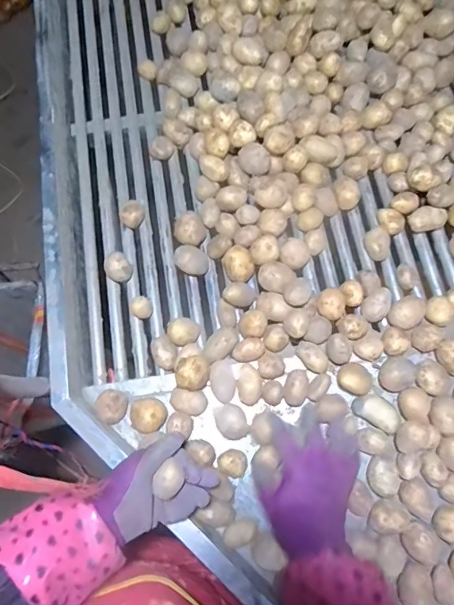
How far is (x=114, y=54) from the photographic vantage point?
795 mm

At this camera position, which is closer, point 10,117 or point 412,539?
point 412,539

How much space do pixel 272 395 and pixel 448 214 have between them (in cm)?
39.8

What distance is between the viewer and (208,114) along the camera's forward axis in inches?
26.92

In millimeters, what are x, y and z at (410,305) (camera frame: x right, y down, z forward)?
(269, 5, 595)

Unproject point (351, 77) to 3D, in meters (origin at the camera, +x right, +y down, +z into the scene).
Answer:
(0.218, -0.395, 0.711)

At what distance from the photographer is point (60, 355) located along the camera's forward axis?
56.2 centimetres

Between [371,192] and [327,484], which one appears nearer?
[327,484]

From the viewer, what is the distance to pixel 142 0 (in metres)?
0.83

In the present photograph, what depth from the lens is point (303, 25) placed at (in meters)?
0.70

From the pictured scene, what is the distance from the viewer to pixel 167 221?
682 millimetres

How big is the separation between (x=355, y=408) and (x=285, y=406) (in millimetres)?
98

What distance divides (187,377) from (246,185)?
0.33 m

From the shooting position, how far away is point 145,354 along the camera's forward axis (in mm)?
621

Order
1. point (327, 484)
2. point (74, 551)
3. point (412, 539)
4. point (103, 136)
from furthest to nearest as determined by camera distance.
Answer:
point (103, 136) > point (412, 539) > point (327, 484) > point (74, 551)

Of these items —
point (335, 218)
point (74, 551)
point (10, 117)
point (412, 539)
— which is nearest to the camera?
point (74, 551)

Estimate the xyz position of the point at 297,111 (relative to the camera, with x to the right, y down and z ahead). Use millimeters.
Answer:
(123, -333, 707)

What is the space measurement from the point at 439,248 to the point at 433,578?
466mm

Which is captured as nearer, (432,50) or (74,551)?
(74,551)

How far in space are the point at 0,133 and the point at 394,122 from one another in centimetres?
182.2

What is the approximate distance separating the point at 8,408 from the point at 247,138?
1.913 feet

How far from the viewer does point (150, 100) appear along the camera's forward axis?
0.76 m

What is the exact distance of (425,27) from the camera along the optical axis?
744 millimetres
